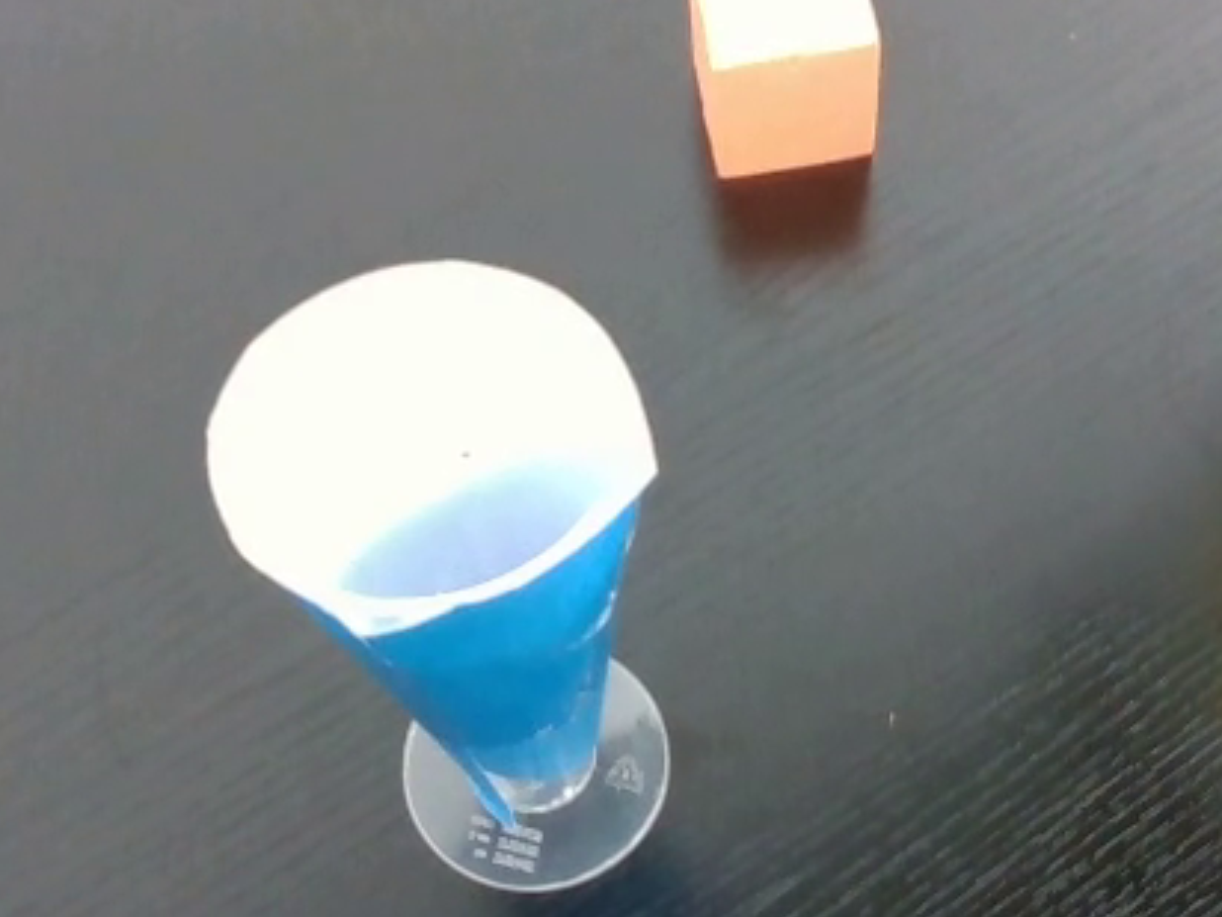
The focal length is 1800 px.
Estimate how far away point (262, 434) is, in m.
0.24
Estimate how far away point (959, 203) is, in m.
0.41
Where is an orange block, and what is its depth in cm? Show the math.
Position in the image: (784, 28)
Opposite edges: (694, 61), (875, 30)
Span in pixels = √((875 − 694)² + (61 − 30)²) = 184 px
Actual span ≈ 3.9 cm
Distance = focal length × actual span / span in pixels = 1800 × 3.9 / 184 = 38.2 cm
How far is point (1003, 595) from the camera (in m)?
0.37
